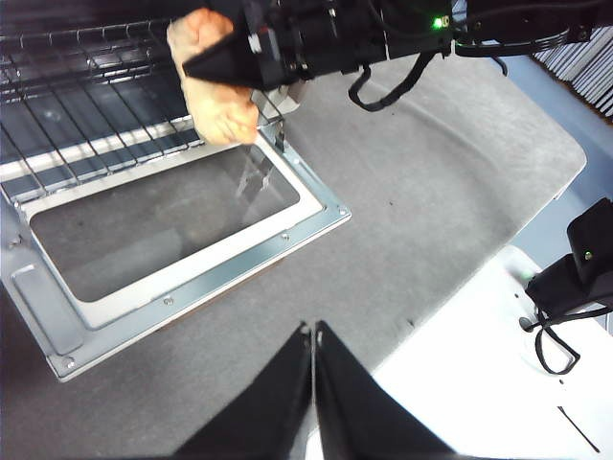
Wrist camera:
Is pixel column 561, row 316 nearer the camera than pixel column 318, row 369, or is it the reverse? Pixel column 318, row 369.
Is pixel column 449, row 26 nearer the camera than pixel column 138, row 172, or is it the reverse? Pixel column 449, row 26.
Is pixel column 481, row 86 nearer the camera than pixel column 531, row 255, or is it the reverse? Pixel column 531, row 255.
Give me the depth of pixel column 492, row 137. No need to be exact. Approximately 739 millimetres.
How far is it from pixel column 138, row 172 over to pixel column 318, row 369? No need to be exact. Approximately 373 millimetres.
